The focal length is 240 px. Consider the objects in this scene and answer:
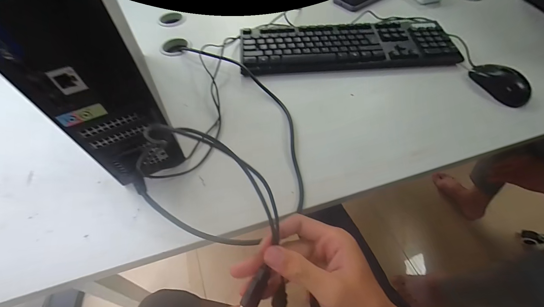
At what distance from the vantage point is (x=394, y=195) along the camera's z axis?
1.151 meters

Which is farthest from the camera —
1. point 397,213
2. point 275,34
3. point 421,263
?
point 397,213

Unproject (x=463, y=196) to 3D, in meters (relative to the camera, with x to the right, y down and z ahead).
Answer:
(0.885, 0.198, 1.115)

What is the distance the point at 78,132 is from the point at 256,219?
8.90 inches

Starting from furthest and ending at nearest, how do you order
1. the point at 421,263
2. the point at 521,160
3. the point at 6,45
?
the point at 421,263 > the point at 521,160 > the point at 6,45

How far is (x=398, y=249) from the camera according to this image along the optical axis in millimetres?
1106

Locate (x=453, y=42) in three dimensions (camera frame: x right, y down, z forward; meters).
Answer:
(0.389, -0.238, 0.517)

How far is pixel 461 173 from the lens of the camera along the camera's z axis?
43.12 inches

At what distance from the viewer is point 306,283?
198 millimetres

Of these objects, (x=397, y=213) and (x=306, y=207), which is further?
(x=397, y=213)

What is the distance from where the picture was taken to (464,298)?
0.747m

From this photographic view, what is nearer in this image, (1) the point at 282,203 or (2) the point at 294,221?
(2) the point at 294,221

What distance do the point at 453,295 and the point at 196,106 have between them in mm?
961

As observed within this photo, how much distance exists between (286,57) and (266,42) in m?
0.058

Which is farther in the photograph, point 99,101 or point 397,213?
point 397,213

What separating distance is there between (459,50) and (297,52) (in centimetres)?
33.8

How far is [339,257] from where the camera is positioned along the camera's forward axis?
0.217 metres

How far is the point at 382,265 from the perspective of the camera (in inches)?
46.37

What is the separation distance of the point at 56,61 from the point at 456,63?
0.639m

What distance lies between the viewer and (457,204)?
1.148 m

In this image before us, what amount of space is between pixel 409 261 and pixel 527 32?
33.88 inches

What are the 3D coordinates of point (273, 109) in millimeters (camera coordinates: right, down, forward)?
(3, -78, 425)

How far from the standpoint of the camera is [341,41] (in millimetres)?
496
